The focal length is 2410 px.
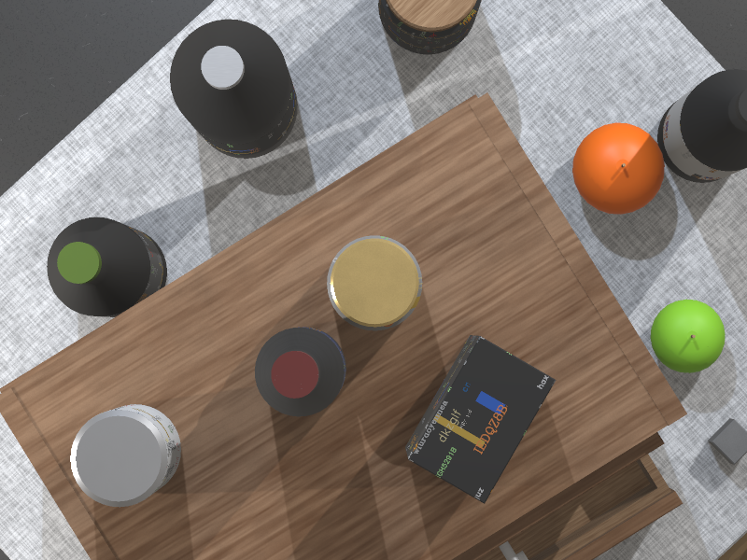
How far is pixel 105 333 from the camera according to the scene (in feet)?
5.761

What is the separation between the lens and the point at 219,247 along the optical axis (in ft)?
6.651

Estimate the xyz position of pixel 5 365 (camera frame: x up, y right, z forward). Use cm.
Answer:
(-7.2, -31.0, 202.5)

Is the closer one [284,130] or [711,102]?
[711,102]

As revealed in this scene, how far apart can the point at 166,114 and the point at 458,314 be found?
1.302ft

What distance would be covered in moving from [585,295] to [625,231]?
0.281 meters

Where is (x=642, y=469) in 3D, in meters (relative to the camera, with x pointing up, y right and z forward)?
(-0.156, 0.222, 1.986)

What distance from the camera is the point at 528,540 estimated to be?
2003 millimetres

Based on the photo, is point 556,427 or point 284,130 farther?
point 284,130

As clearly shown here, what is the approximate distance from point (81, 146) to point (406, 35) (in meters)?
0.302

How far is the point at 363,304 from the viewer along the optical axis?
166.2 centimetres

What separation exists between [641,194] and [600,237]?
0.073 metres

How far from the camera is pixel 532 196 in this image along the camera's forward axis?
5.766ft

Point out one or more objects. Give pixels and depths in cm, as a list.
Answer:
- block (730, 441): 199.7 cm
- box (478, 417): 158.5 cm

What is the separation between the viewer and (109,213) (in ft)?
6.653

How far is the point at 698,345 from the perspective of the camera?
1970mm

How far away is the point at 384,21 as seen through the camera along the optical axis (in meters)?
1.978

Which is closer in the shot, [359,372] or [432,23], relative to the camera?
[359,372]
